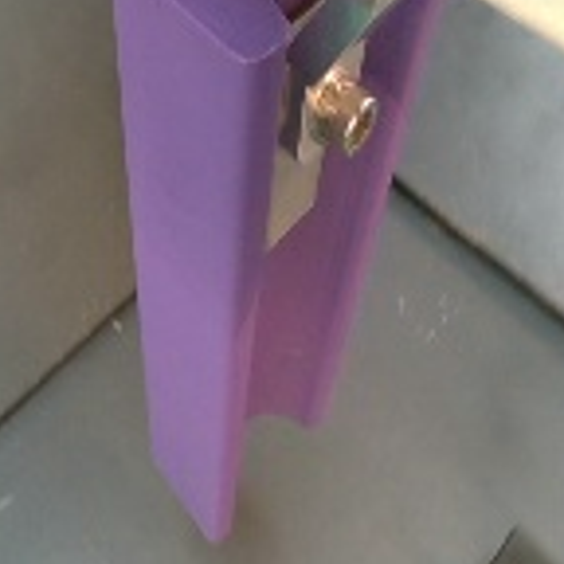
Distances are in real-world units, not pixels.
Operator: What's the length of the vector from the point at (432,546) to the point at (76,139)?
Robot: 23.8 cm.
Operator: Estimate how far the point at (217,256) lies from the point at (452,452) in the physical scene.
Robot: 21.4 cm.
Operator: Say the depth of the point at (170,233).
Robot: 16.1 cm.
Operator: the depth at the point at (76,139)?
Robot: 32.0 cm.
